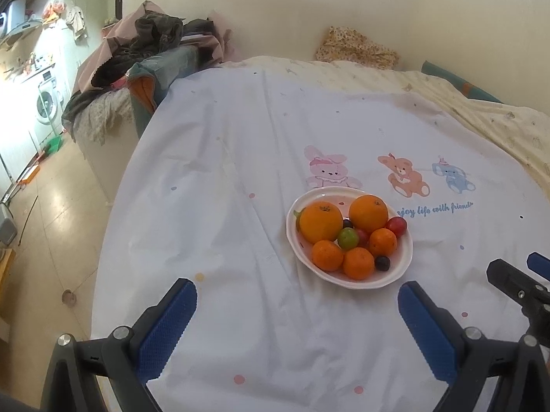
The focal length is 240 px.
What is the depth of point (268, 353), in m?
0.216
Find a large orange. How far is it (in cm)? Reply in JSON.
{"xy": [319, 219], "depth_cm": 32.2}
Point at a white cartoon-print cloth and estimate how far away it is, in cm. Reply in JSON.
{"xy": [283, 357], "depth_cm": 21.9}
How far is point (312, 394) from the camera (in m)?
0.194
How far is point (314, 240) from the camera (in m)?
0.328
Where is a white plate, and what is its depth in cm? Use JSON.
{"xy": [341, 196], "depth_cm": 41.1}
